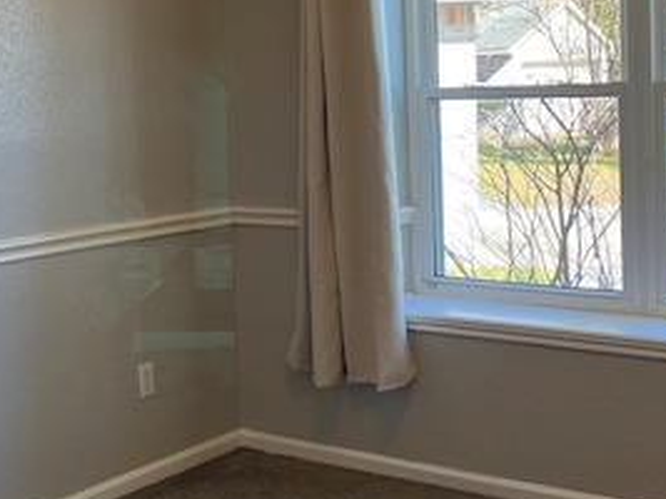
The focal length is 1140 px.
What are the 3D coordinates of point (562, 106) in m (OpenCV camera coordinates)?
(0.74, -0.46, 3.65)

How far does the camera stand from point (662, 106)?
136 inches

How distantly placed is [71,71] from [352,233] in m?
1.02

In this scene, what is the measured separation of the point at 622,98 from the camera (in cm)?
351

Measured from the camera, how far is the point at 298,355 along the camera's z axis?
153 inches

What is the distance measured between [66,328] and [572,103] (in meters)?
1.75

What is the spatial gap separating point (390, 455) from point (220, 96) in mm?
1380

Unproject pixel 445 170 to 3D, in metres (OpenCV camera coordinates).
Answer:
(0.39, -0.27, 3.95)

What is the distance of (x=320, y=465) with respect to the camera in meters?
4.01

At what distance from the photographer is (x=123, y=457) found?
3.79m

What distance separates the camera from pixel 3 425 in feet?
11.2

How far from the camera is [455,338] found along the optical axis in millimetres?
3700

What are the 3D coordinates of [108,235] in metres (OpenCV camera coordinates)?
(-0.72, -0.05, 3.67)

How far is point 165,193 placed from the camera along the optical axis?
153 inches

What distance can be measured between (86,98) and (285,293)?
989 mm

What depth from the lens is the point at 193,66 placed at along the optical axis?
3945 millimetres

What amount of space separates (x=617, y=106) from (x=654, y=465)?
3.58ft

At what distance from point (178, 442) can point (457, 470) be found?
38.3 inches
